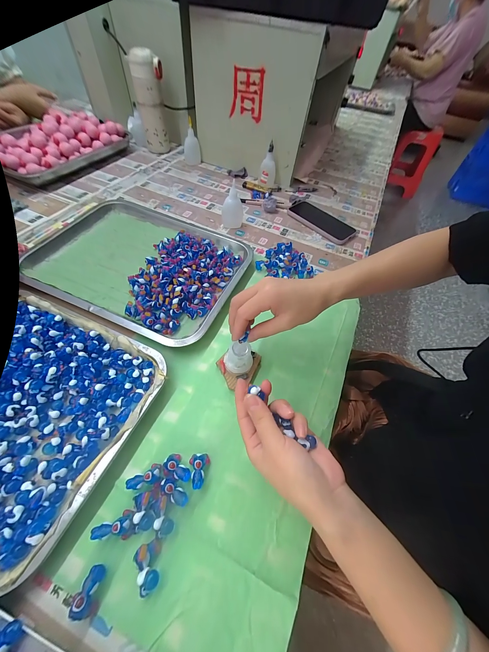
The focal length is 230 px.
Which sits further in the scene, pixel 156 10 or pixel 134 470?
pixel 156 10

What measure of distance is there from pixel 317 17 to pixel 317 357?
2.157 ft

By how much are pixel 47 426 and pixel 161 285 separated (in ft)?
0.76

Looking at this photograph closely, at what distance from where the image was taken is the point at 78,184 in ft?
1.95

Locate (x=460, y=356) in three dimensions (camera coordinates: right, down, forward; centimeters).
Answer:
(119.8, 16.9, 129.6)

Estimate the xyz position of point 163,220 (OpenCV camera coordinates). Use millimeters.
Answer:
(-172, -224, 495)

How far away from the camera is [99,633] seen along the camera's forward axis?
0.19 meters

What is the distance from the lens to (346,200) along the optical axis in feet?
2.12

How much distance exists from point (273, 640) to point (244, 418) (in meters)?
0.17

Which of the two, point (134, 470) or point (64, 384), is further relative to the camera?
point (64, 384)

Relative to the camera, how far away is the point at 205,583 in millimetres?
205

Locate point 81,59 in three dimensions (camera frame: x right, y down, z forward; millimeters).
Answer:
(-463, -757, 662)

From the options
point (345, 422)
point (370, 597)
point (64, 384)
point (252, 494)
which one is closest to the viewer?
point (370, 597)

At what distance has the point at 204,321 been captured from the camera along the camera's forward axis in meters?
0.36

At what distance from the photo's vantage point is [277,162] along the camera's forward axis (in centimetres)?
61.5

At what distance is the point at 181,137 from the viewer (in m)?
0.78

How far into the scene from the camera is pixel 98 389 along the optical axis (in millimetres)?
275

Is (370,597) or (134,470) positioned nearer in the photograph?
(370,597)

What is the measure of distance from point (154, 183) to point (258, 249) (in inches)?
14.60

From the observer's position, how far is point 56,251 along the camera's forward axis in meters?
0.43

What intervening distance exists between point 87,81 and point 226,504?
113.5 cm

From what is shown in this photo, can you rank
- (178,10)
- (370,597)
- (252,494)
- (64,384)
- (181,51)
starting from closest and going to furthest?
(370,597), (252,494), (64,384), (178,10), (181,51)

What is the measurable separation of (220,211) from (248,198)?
0.11m
